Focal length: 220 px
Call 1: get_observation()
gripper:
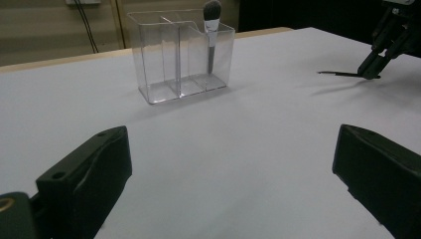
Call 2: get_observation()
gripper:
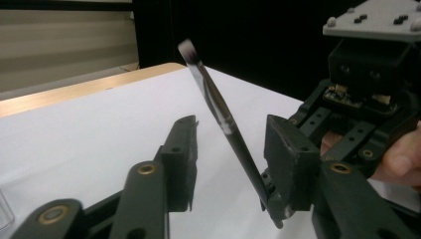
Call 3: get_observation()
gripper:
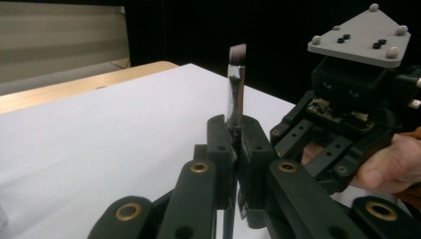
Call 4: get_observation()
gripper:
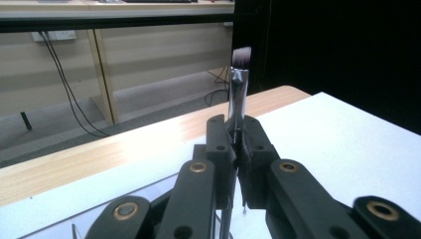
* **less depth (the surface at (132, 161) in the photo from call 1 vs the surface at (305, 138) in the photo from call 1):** The surface at (132, 161) in the photo from call 1
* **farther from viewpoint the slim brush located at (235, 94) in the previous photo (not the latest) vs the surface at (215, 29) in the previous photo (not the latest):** The surface at (215, 29) in the previous photo (not the latest)
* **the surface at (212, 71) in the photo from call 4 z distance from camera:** 2219 millimetres
